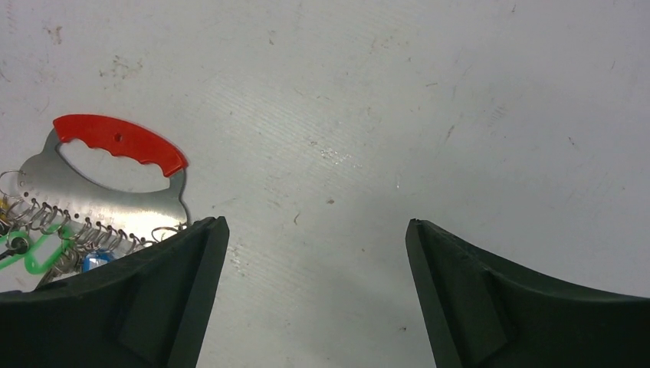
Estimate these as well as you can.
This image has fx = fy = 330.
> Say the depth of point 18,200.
Point 18,200 sits about 28 centimetres away.
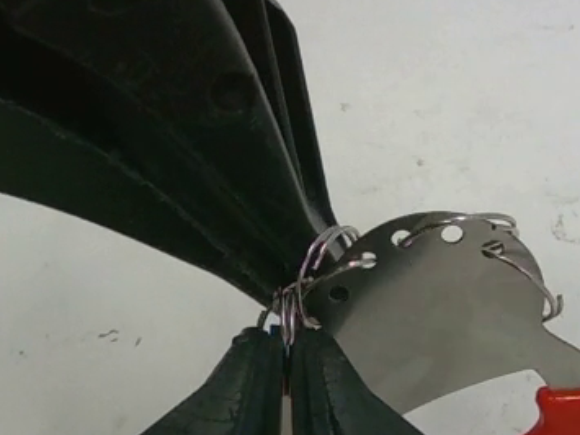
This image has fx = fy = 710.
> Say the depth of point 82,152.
Point 82,152 sits about 12 centimetres away.
